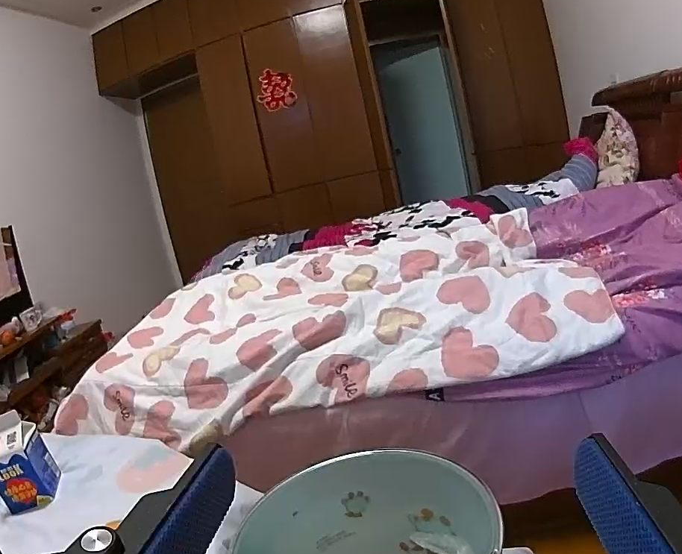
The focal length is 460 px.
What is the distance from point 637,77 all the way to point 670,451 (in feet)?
6.49

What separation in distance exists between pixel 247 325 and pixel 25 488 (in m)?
0.70

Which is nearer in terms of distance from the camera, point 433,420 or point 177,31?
point 433,420

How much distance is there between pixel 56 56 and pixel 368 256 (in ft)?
10.70

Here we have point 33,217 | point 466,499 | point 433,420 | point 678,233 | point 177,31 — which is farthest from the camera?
point 177,31

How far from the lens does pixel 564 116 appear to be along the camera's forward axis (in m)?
3.04

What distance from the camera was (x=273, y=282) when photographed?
1.32 m

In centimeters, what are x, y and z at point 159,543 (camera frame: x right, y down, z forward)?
(-4.0, 5.4, 8.0)

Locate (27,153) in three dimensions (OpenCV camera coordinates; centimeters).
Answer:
(-214.3, -87.0, 251.6)

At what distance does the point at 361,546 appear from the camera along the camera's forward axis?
0.42 meters

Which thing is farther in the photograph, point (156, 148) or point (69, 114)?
point (156, 148)

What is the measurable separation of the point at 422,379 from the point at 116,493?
0.56m

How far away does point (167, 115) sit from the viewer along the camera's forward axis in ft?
13.04

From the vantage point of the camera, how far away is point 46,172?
2.71 metres

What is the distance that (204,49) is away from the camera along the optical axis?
3.24 metres

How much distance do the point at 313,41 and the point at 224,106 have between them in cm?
82.9

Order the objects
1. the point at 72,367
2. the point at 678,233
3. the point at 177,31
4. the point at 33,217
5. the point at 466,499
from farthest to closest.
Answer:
the point at 177,31 > the point at 33,217 > the point at 72,367 > the point at 678,233 > the point at 466,499

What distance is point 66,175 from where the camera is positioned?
2.94 metres

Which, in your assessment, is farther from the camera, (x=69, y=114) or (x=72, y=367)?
(x=69, y=114)

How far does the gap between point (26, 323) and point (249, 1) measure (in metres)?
2.75

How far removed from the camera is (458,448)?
0.80 m

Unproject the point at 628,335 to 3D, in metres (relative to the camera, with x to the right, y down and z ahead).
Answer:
(0.514, 0.097, 0.709)

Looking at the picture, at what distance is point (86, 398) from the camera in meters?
0.99
